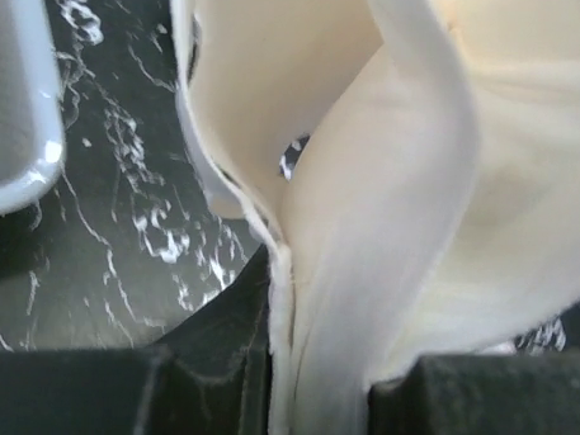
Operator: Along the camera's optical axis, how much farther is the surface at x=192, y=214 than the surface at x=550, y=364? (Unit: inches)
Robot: The surface at x=192, y=214 is farther by 15.3 inches.
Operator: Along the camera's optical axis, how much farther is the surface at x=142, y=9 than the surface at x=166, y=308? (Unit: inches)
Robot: The surface at x=142, y=9 is farther by 2.9 inches.
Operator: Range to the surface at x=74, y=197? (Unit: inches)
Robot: Depth: 15.6 inches.
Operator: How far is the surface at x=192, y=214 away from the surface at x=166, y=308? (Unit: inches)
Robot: It's about 2.9 inches.
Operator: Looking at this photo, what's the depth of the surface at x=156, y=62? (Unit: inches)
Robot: Around 17.9 inches.
